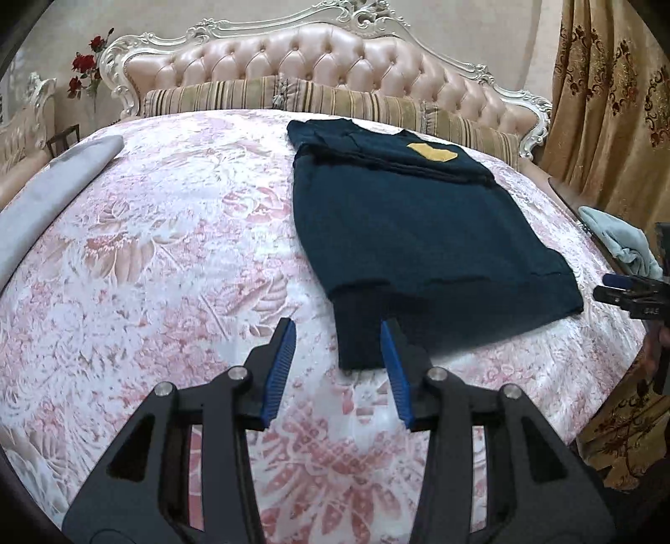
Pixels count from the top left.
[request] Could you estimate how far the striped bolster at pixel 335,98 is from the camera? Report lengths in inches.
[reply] 29.3in.
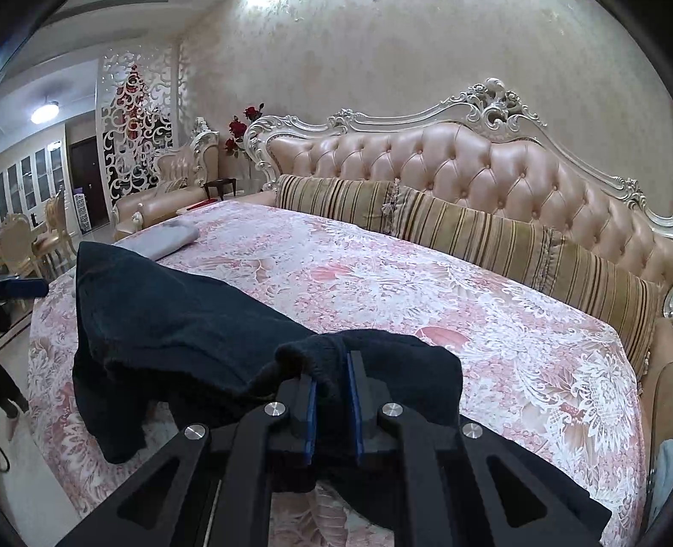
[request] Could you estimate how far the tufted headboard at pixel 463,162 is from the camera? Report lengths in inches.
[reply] 31.5in.
